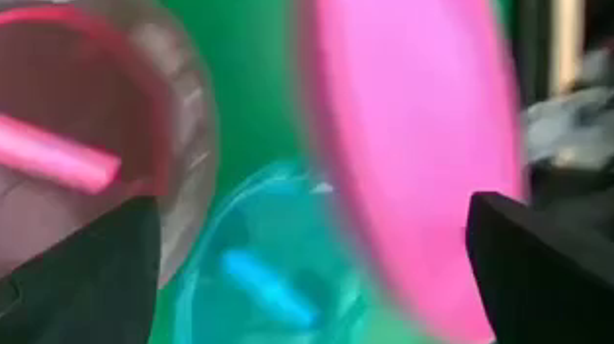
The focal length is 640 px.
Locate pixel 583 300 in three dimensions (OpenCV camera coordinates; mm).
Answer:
(32, 15, 79)

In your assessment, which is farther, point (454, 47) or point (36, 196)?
point (454, 47)

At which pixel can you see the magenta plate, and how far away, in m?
[405,92], 0.261 m

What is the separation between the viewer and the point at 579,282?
0.078 m

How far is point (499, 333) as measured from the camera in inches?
3.96

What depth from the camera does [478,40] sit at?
296 millimetres

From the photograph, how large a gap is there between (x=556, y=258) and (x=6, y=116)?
0.214 metres

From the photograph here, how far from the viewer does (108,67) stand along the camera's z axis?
264 mm

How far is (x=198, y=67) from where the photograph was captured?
0.296 metres

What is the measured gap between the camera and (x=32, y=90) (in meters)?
0.241

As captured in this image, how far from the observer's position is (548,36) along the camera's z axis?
549 millimetres

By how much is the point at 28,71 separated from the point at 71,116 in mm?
27

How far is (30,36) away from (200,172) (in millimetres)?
106

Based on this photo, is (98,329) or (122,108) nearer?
(98,329)

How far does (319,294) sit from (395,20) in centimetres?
20.1

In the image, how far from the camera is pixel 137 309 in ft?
0.305

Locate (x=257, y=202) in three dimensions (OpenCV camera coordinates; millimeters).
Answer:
(-28, 16, 348)

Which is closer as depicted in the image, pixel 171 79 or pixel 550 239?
pixel 550 239
